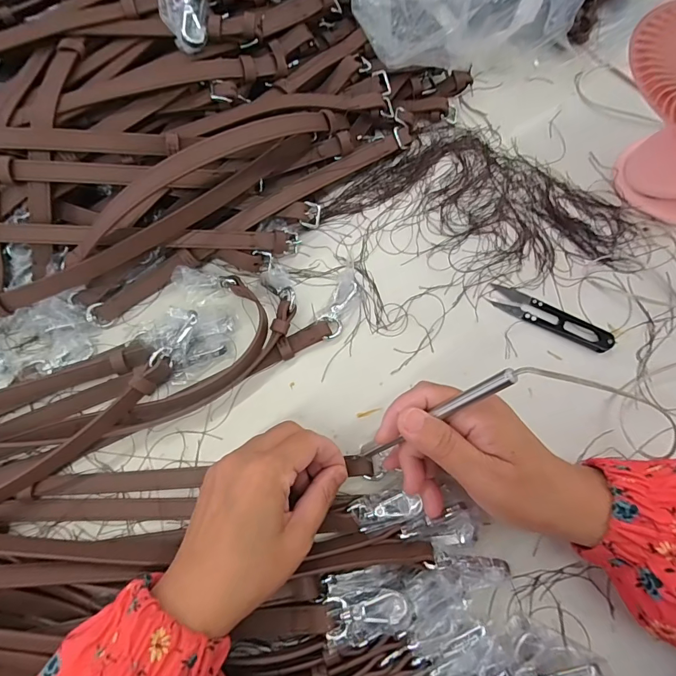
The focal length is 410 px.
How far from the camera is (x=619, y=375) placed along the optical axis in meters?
0.324

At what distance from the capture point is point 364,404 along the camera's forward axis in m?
0.331

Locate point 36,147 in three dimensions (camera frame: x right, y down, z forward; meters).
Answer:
(-0.233, -0.147, 0.319)

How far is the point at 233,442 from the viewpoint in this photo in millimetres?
325

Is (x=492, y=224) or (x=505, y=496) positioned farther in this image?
(x=492, y=224)

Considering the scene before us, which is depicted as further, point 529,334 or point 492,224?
point 492,224

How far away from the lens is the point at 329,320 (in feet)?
1.141

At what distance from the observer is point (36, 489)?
30.8 cm

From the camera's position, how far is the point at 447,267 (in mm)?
366

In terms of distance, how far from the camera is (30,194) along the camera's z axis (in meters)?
0.327

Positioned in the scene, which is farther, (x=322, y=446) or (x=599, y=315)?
(x=599, y=315)

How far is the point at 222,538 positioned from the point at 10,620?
187mm

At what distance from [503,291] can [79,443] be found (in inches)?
14.02

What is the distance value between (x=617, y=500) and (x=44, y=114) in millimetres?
480

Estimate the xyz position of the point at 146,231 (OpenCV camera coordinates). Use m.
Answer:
(-0.153, -0.085, 0.331)

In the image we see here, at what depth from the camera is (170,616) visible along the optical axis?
0.212m

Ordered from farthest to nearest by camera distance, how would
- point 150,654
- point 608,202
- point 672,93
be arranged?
point 608,202 > point 672,93 > point 150,654

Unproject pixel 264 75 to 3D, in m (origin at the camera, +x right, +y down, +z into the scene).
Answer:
(-0.063, -0.226, 0.356)

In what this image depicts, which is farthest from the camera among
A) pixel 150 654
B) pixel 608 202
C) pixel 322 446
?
pixel 608 202

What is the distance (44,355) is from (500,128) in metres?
0.464

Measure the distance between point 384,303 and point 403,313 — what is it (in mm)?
18

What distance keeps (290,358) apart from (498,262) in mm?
201

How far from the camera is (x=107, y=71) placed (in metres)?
0.341
